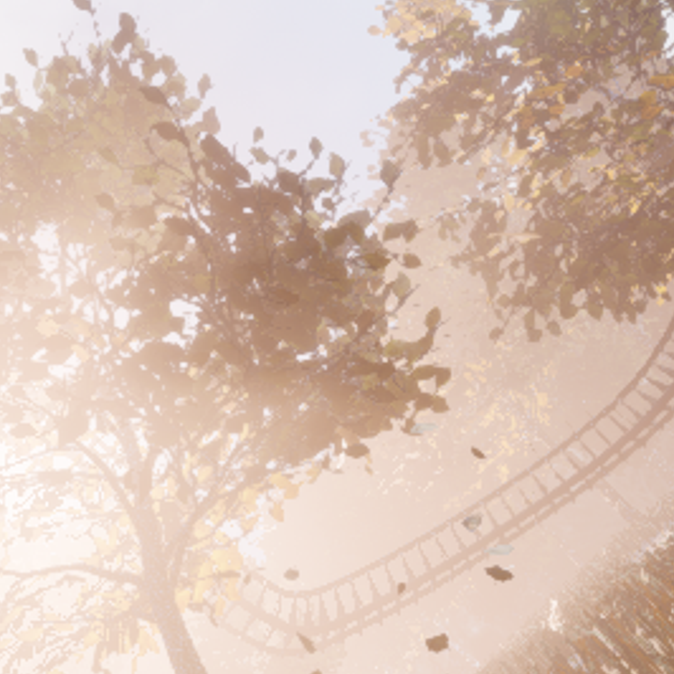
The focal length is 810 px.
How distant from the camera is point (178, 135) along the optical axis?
414 inches

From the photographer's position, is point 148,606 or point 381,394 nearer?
point 381,394

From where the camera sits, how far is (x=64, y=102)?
13.9 m

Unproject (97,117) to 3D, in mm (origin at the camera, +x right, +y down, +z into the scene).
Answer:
(-4881, -4436, 15482)

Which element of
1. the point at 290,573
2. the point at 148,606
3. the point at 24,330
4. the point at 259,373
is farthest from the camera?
the point at 148,606

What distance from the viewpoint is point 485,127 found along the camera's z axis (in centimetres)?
2857

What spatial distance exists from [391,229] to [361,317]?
3.04 m

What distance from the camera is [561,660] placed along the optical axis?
24.5 meters

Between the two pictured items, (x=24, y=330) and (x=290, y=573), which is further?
(x=290, y=573)

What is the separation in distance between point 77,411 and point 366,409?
627 cm

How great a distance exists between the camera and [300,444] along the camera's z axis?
1545cm

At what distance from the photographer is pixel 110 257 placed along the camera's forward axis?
48.8 feet

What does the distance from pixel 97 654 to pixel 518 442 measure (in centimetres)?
5023

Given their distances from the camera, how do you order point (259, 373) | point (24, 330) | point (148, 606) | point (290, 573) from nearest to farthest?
point (24, 330) < point (259, 373) < point (290, 573) < point (148, 606)

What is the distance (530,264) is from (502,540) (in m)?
16.1

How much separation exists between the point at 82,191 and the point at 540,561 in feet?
244

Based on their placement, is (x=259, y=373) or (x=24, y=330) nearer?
(x=24, y=330)

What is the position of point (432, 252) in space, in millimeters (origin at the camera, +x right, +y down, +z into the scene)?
(6694, -6674, 61761)

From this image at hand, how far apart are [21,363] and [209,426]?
2875 millimetres

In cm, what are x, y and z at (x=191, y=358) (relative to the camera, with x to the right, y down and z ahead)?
(-190, 23, 1043)

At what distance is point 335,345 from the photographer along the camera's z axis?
1582 centimetres

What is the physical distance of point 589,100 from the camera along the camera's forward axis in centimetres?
7341

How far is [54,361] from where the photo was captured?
37.1 ft
